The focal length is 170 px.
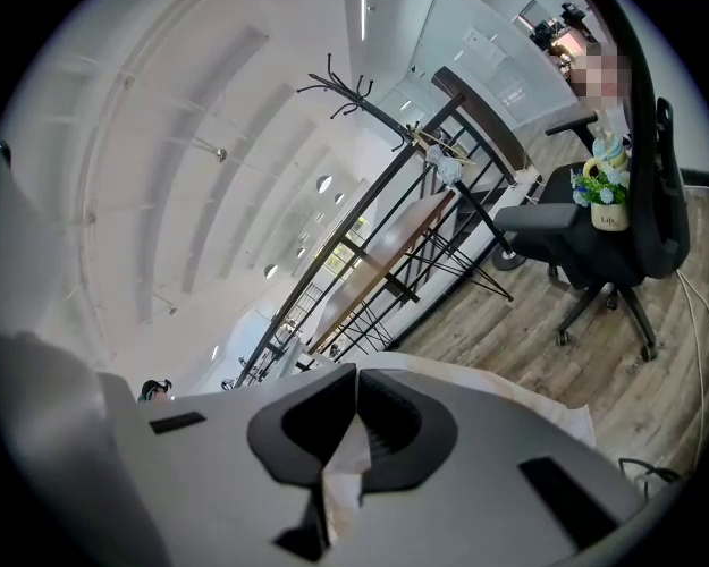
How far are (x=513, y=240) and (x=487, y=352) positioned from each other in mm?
817

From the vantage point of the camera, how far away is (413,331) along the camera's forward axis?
4.788ft

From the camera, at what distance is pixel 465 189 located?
80.1cm

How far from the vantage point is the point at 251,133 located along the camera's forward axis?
2239 mm

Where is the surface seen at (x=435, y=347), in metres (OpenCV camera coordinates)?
(0.581, 0.465, 1.136)

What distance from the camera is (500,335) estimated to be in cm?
75.8

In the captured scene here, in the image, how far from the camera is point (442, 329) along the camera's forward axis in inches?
46.31

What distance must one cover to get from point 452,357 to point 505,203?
1399 mm

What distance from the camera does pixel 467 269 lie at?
1.23m

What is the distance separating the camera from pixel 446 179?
73.2cm

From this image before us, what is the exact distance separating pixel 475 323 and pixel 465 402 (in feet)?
3.87

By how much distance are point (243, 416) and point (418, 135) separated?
112.1 cm

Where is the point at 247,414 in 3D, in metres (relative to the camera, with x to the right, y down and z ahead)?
(-0.041, 0.051, 0.051)

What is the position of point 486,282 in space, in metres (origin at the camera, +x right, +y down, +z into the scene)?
(0.944, -0.001, 1.057)

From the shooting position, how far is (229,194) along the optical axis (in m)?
2.81

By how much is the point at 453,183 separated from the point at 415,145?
0.28 meters

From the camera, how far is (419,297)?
1499 millimetres
